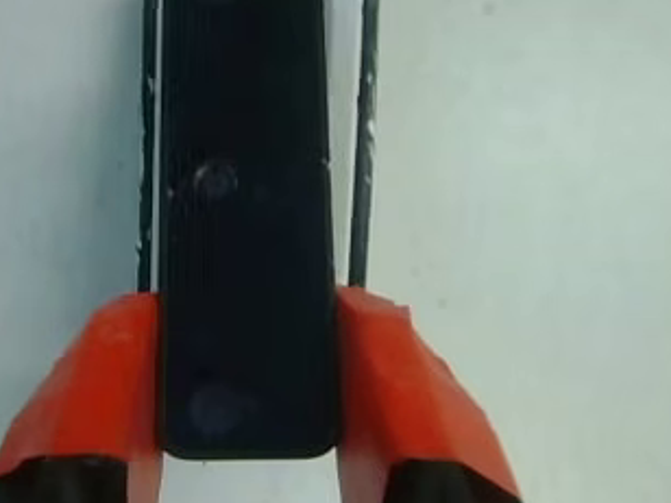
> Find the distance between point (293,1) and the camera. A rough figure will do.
12 cm
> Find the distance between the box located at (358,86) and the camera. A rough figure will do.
14 cm
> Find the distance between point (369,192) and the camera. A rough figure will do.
15 cm
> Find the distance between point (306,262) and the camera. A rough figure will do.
11 cm
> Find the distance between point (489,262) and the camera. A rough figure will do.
16 cm
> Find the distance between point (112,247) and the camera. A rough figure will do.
15 cm
